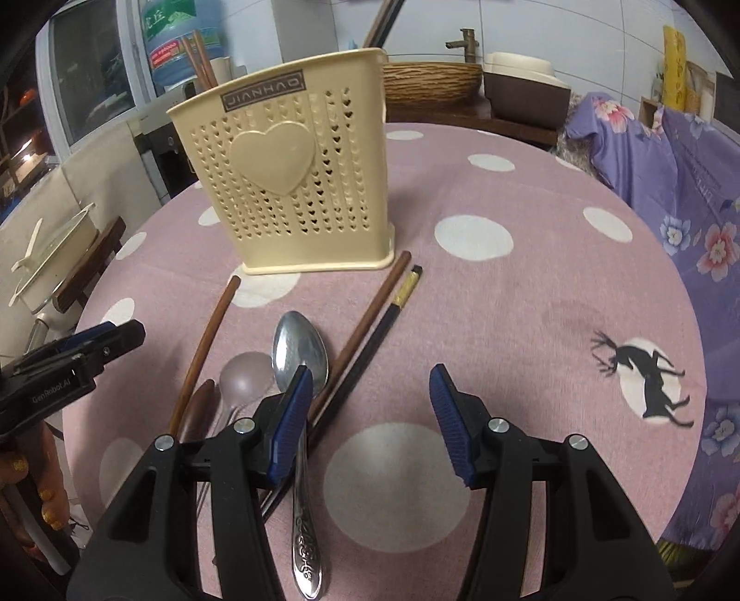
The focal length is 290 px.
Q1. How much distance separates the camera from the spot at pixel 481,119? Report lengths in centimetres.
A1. Close to 56.4cm.

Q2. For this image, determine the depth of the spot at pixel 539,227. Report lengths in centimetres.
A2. I'd estimate 23.7cm.

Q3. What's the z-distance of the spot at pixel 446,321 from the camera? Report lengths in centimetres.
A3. Its depth is about 17.7cm.

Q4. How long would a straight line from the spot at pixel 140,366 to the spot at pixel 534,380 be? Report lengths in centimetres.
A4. 29.0cm or so.

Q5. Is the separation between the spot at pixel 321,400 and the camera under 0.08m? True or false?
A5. false

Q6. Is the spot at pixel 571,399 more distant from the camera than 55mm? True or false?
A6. true

